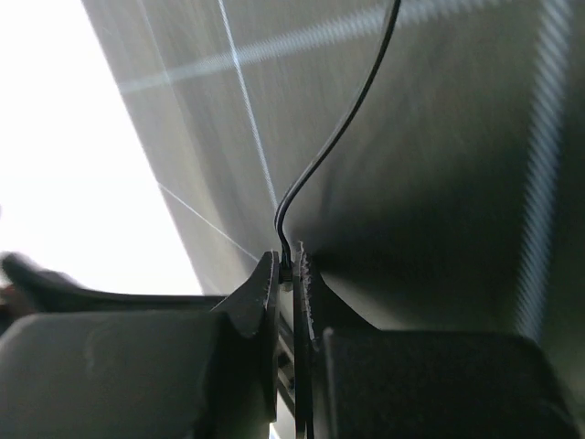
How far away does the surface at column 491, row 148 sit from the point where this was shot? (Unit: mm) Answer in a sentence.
The surface at column 491, row 148 is at a depth of 61 mm.

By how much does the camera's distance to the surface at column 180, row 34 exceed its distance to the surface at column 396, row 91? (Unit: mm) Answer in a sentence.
The surface at column 180, row 34 is more remote from the camera than the surface at column 396, row 91 by 90 mm.

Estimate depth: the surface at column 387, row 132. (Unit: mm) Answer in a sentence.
The scene depth at the surface at column 387, row 132 is 80 mm.

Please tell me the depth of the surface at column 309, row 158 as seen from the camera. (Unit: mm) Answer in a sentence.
The z-distance from the camera to the surface at column 309, row 158 is 113 mm.

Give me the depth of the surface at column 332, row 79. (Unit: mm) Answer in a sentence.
From the lens, the surface at column 332, row 79 is about 88 mm away.

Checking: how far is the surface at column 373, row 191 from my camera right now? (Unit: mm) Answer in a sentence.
The camera is separated from the surface at column 373, row 191 by 93 mm.

